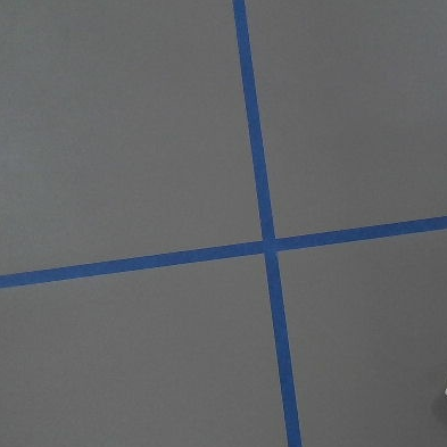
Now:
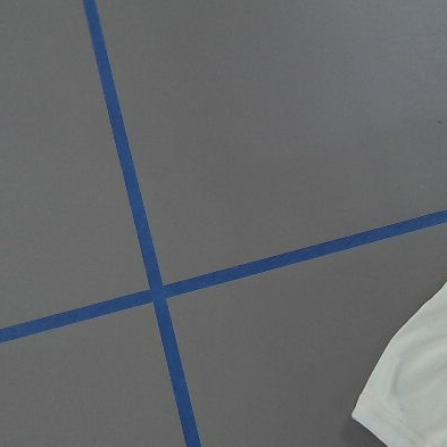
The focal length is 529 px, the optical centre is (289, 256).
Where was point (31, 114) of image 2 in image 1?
[168, 58]
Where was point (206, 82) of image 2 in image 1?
[339, 42]
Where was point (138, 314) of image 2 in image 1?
[248, 263]
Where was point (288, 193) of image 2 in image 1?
[408, 163]
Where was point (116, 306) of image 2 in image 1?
[230, 252]
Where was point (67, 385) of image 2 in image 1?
[178, 319]
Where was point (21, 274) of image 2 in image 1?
[145, 211]
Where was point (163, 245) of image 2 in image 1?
[279, 199]
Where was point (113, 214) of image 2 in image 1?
[235, 164]
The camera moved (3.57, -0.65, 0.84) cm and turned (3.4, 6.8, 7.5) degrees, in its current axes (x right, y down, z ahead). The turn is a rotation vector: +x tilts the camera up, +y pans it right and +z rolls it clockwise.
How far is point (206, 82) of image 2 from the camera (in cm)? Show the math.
Match in image 1: (339, 42)
Lens distortion: small
Without the rotation = (339, 42) rotated by (-3.4, -6.8, -7.5) degrees = (250, 77)
Parallax in x = 250 − 206 = 44 px
Pixels from centre = 250 − 289 = -39 px
Depth = (focal length × move right − pixels from centre × move ahead) / parallax = (529 × 3.57 − (-39) × 0.84) / 44 = (1888.53 − (-32.76)) / 44 = 1921.29 / 44 = 43.7 cm
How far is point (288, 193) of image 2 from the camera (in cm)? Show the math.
Match in image 1: (408, 163)
Lens distortion: small
Without the rotation = (408, 163) rotated by (-3.4, -6.8, -7.5) degrees = (332, 186)
Parallax in x = 332 − 288 = 44 px
Pixels from centre = 332 − 289 = 43 px
Depth = (focal length × move right − pixels from centre × move ahead) / parallax = (529 × 3.57 − 43 × 0.84) / 44 = (1888.53 − 36.12) / 44 = 1852.41 / 44 = 42.1 cm
